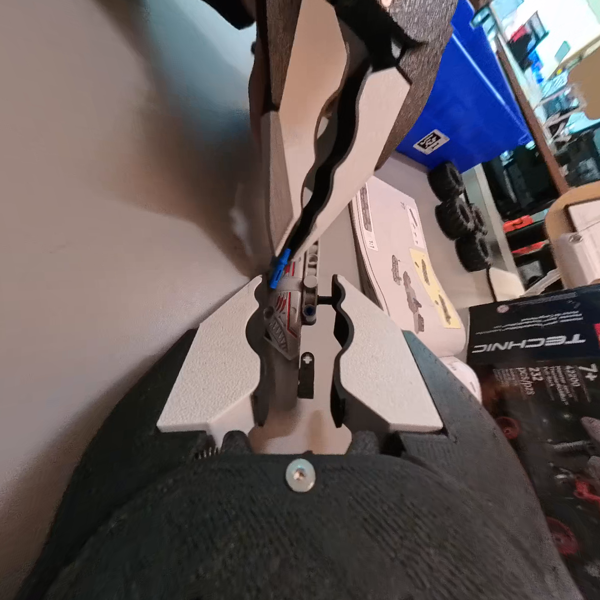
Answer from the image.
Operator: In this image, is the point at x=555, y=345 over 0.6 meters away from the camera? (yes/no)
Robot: No
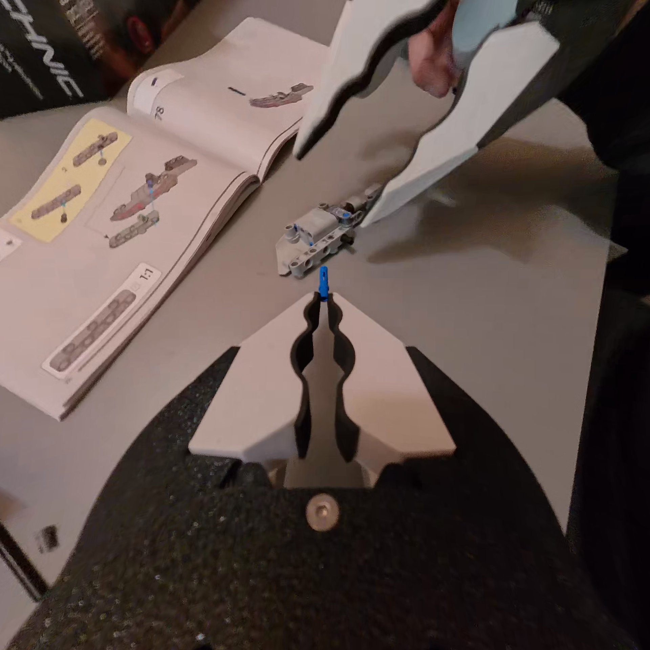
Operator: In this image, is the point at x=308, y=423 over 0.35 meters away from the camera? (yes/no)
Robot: No
